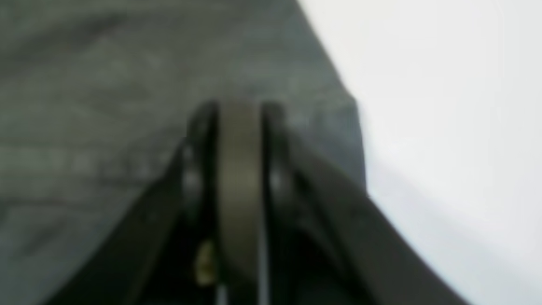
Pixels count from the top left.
[INFO] farther item, point (14, 23) vs point (479, 40): Point (479, 40)
[INFO] point (99, 105)-point (464, 106) closer to camera: Point (99, 105)
[INFO] point (225, 88) range from camera: 12.6 centimeters
